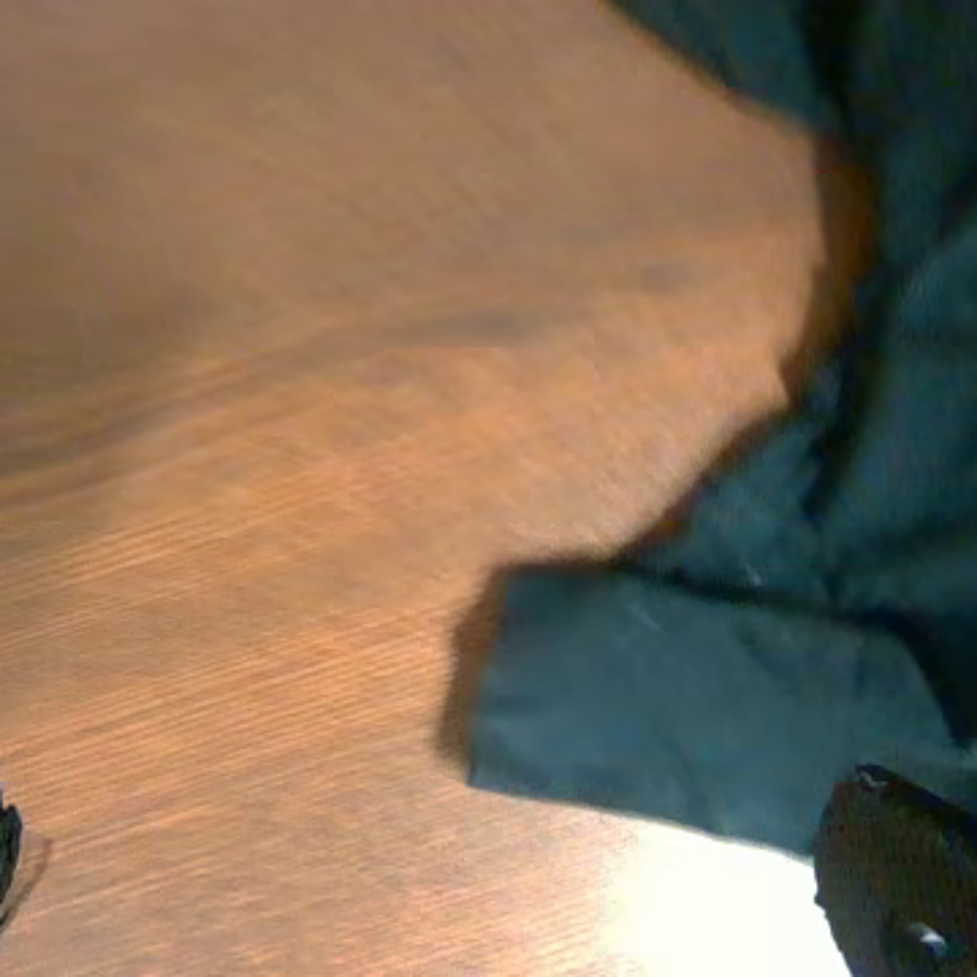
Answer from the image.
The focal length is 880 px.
Operator: Tell me the along-axis distance from the gripper's tips to the cloth @ (888, 614). In m, please. Digits only.
Robot: 0.144
Operator: Q: lateral offset of the cloth @ (888, 614) from the end effector's fingertips. In m, please.
Robot: 0.137 to the right
